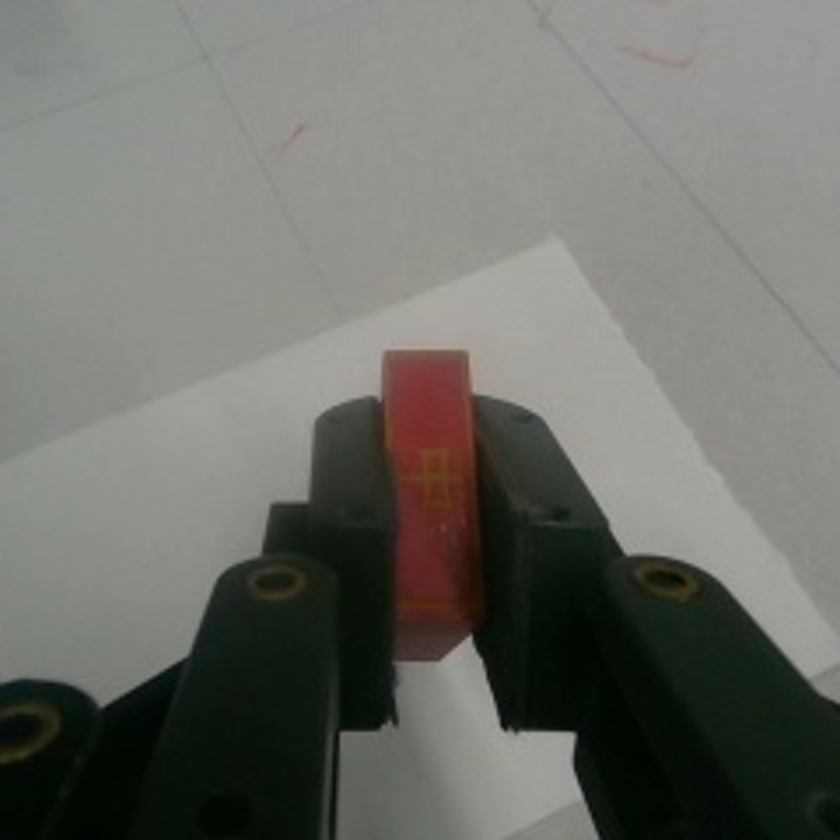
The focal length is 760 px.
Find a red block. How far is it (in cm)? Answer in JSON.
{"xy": [425, 376], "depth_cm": 10.2}
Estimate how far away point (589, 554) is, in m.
0.075
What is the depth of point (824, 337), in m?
0.167
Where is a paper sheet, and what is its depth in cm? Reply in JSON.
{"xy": [113, 516], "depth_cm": 15.8}
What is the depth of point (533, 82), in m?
0.204
